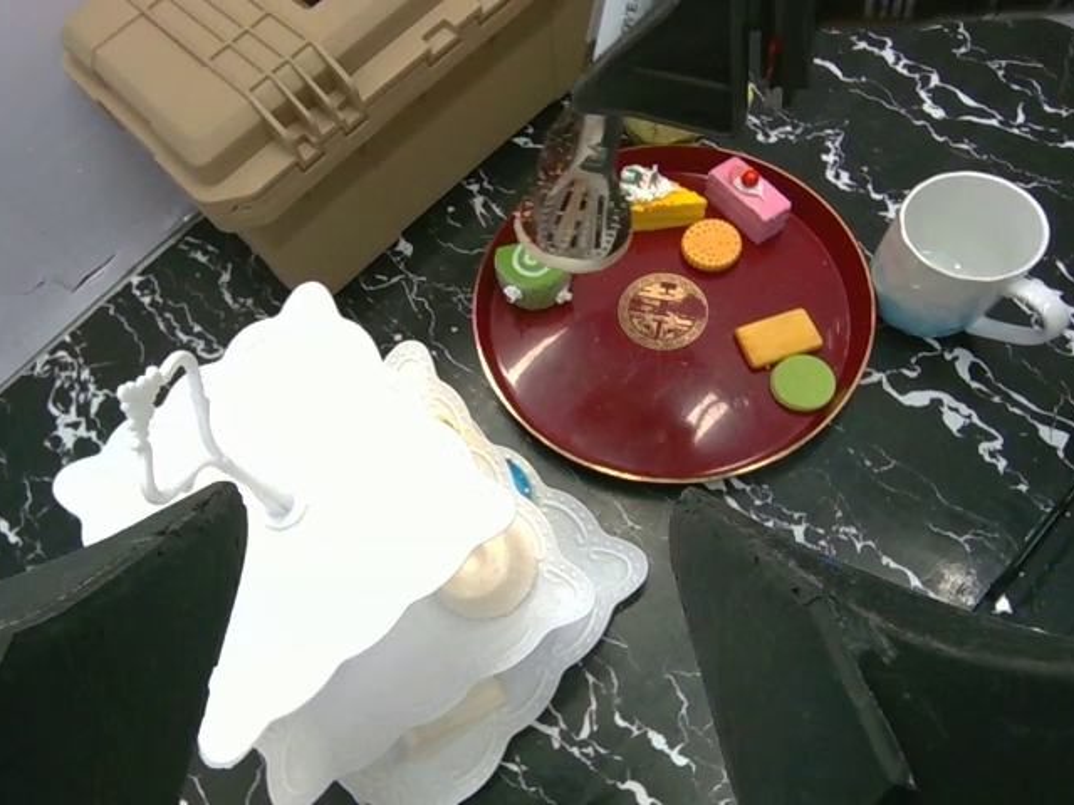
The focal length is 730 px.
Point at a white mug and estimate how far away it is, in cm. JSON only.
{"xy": [962, 250], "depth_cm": 51.2}
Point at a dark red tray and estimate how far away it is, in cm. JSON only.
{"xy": [655, 410], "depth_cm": 55.2}
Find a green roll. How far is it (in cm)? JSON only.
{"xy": [531, 284], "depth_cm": 57.5}
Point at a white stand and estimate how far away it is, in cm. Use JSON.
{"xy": [378, 691], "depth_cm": 36.5}
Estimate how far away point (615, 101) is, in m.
0.326
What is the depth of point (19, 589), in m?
0.090
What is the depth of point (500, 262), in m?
0.588
